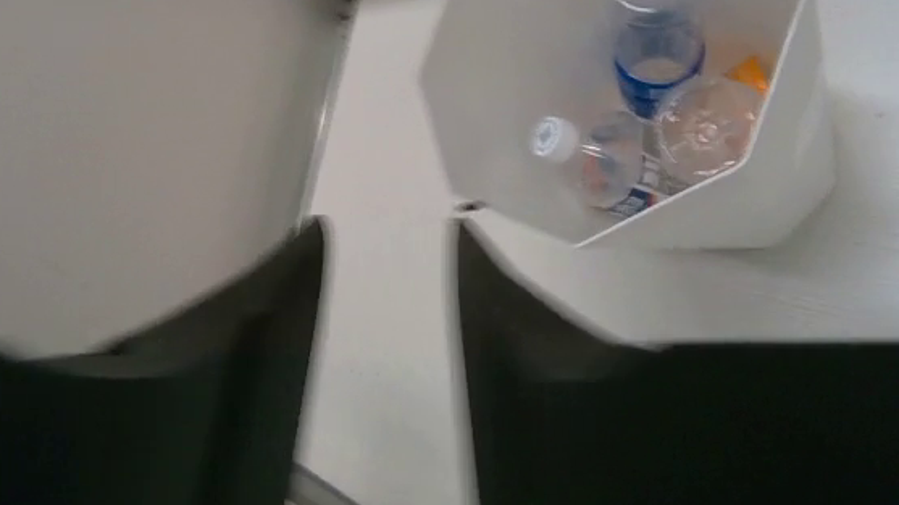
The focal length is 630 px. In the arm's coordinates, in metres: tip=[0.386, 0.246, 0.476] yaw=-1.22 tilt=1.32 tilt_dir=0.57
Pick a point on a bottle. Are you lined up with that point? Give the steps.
Bottle: at (660, 41)
Going straight down, the gripper lands at: (809, 340)
Offset right in the image ≈ -0.017 m
Offset up in the image ≈ 0.180 m
Image right, in the arm's axes = (cos(yaw), sin(yaw)) = (cos(-1.22), sin(-1.22)) = (0.344, -0.939)
Image up, in the arm's axes = (-sin(yaw), cos(yaw)) = (0.939, 0.344)
Move = offset right * image right + offset up * image up = -0.017 * (0.344, -0.939) + 0.180 * (0.939, 0.344) = (0.163, 0.078) m
New position = tip + move = (0.386, 0.246) + (0.163, 0.078) = (0.549, 0.324) m
Length of the move = sqrt(0.163^2 + 0.078^2) = 0.181 m
Lined up (within 0.02 m)? 0.181 >= 0.02, so no
